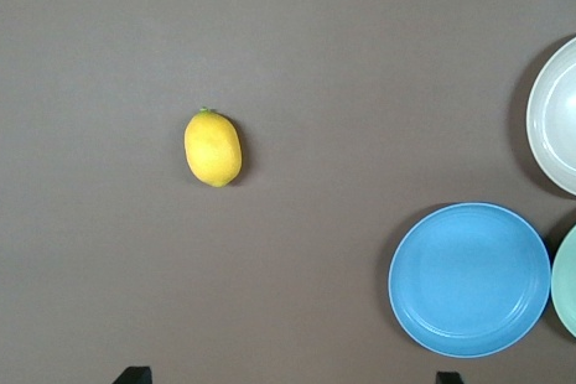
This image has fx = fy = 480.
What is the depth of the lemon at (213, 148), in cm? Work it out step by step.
Actual span: about 8.5 cm
Endpoints: (213, 110), (213, 185)
Span in pixels = 185 - 110 = 75 px
Distance = focal length * actual span / span in pixels = 480 * 8.5 / 75 = 54.4 cm
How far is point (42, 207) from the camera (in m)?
0.61
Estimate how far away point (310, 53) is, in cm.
56.8
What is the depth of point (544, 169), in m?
0.56
